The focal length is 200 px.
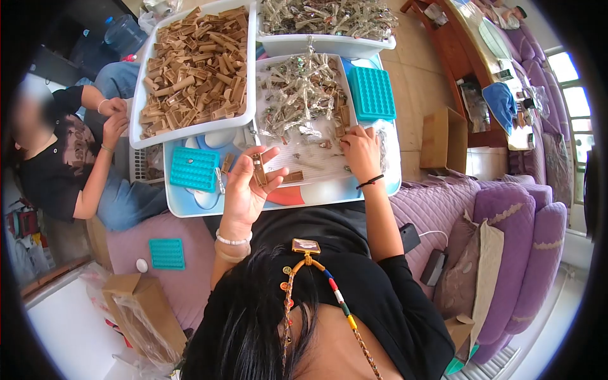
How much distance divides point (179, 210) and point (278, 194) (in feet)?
0.832

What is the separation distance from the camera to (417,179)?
1019 millimetres

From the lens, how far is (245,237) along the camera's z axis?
12.11 inches

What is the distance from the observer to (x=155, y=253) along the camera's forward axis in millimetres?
455

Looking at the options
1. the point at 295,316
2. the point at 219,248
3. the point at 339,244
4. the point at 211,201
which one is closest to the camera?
the point at 295,316

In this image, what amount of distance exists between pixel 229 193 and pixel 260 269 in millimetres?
116

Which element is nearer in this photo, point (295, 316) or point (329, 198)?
point (295, 316)

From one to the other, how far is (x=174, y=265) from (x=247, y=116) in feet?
1.582

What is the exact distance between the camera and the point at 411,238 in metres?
0.504

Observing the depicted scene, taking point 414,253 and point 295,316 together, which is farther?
point 414,253

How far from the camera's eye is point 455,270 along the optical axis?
496 millimetres

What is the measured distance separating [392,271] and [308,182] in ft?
0.822

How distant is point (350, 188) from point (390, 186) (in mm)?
101

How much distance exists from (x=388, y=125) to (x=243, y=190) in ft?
1.240

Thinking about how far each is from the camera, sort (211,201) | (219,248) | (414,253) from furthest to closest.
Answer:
(414,253)
(211,201)
(219,248)

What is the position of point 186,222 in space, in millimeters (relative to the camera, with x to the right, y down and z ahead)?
(-348, 86, 506)

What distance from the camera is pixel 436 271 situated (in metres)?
0.521

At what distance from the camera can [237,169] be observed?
280 mm

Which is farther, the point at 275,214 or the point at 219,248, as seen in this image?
the point at 275,214

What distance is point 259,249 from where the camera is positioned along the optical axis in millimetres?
280

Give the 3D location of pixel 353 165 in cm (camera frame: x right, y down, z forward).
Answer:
(9.5, -5.3, 35.5)

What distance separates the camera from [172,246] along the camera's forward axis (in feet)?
1.547

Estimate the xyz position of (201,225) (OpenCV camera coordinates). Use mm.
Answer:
(-298, 95, 514)
